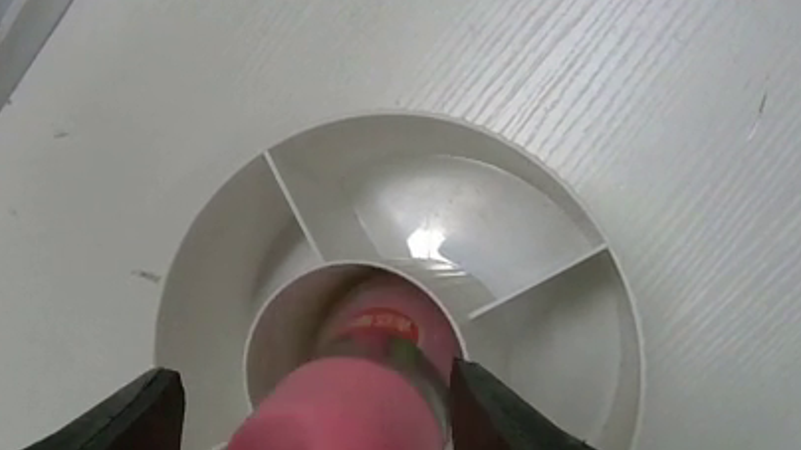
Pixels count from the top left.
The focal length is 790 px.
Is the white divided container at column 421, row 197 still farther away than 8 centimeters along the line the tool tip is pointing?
yes

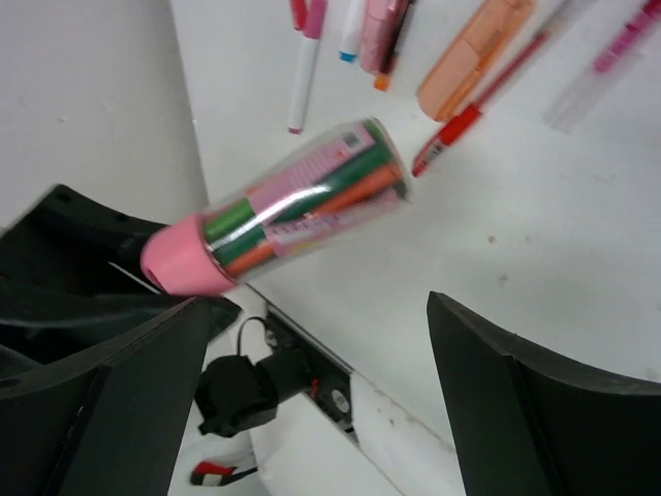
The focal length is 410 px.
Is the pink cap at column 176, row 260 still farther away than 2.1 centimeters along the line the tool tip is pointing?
yes

